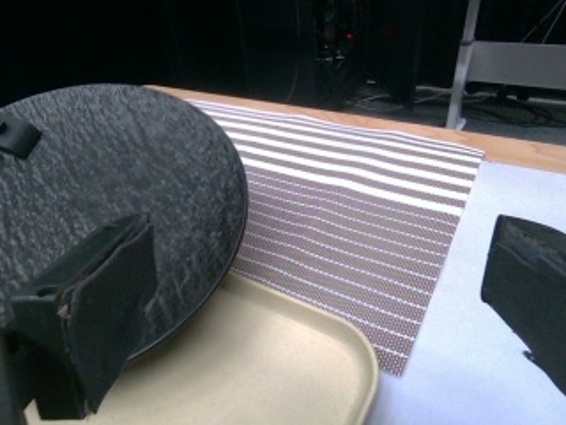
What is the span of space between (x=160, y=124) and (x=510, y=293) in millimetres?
248

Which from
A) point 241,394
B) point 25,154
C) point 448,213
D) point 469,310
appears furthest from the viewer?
point 448,213

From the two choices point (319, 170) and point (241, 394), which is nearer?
point (241, 394)

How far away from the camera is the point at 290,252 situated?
28.7 cm

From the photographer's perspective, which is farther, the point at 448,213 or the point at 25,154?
the point at 448,213

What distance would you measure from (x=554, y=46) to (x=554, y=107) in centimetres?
56.7

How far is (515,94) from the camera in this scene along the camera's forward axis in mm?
1888

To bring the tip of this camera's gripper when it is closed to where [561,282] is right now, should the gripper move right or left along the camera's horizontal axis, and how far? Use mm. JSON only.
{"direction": "right", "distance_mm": 40}

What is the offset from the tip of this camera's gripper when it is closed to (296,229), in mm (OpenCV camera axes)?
(3, 7, 195)

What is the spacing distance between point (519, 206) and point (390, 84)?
1.625 m

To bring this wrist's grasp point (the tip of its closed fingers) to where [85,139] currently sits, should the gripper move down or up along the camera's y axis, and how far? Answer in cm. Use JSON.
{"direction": "up", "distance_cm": 5.8}

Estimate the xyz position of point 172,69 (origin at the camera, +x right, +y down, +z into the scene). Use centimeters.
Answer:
(-45.2, -58.2, 156.4)

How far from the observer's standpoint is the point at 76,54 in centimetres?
114.5

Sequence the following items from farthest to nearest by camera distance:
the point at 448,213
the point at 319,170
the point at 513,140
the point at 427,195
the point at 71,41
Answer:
the point at 71,41 > the point at 513,140 > the point at 319,170 > the point at 427,195 > the point at 448,213

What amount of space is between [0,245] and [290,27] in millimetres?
1401

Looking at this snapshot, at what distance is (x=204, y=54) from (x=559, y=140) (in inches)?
58.17

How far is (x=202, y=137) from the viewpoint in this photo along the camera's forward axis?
263 millimetres

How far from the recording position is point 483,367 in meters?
0.203

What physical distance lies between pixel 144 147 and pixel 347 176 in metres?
0.184

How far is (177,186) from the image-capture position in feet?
0.836

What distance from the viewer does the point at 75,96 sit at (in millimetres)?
279

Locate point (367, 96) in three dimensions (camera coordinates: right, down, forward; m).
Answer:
(0.451, -0.622, 2.063)

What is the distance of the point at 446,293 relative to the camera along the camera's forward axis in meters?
0.245

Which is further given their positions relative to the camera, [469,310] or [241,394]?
[469,310]

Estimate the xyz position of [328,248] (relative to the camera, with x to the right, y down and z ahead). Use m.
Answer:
(0.033, 0.027, 0.286)

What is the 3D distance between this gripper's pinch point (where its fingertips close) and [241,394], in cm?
13.0

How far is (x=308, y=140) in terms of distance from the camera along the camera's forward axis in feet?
1.401
